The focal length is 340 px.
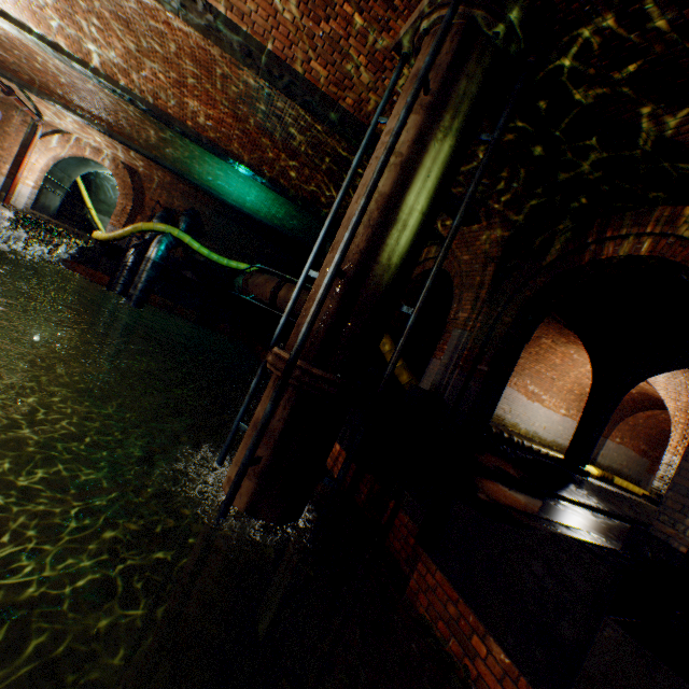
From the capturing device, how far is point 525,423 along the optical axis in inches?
621

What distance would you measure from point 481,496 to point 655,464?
877 inches

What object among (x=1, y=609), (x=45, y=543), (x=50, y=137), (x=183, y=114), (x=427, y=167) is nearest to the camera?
(x=427, y=167)

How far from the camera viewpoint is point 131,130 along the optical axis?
12141 millimetres

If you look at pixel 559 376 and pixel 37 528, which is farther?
pixel 559 376

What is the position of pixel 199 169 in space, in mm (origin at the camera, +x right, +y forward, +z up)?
(-5480, 13039, 6621)

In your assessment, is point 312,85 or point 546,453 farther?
point 546,453

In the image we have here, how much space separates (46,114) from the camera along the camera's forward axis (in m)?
15.0

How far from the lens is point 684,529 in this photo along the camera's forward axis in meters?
3.62

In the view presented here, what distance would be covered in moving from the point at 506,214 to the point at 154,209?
16.2 m

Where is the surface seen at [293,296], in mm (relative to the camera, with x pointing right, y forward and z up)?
(-652, 4395, 611)

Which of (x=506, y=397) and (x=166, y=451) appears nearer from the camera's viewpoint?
(x=166, y=451)

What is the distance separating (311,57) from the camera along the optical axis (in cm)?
506

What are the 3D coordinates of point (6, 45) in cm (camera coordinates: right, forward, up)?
(-993, 1013, 879)

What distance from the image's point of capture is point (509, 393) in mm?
15078

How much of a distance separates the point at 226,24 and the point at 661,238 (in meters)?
7.00

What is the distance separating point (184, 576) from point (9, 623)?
404 centimetres

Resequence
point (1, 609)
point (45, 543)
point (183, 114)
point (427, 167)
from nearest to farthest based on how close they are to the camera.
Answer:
point (427, 167) → point (1, 609) → point (45, 543) → point (183, 114)

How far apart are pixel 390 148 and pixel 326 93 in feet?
10.1

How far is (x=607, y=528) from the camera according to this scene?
6.52 m

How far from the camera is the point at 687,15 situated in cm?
288

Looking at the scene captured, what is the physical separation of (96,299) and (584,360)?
70.2ft

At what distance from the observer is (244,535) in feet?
12.0
